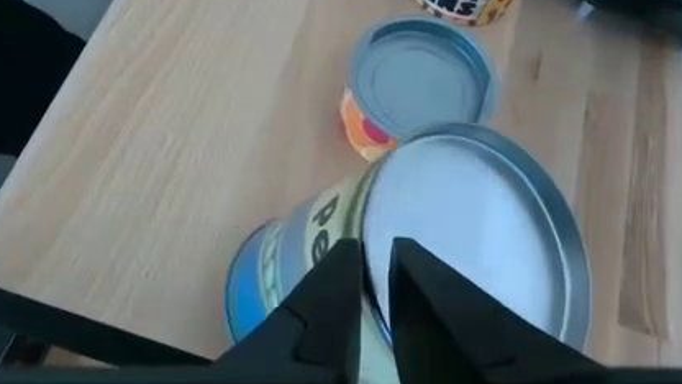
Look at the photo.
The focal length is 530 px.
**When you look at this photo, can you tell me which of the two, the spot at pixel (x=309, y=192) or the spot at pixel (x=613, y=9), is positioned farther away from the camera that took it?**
The spot at pixel (x=613, y=9).

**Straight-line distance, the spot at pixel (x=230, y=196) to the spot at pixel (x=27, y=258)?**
~81 mm.

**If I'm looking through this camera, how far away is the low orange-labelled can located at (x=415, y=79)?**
~223 mm.

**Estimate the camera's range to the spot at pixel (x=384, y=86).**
~219 mm.

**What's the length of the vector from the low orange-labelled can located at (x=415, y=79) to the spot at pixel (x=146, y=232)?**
~126 mm.

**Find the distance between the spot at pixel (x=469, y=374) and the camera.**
~67 mm.

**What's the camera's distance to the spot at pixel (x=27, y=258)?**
~201 mm.

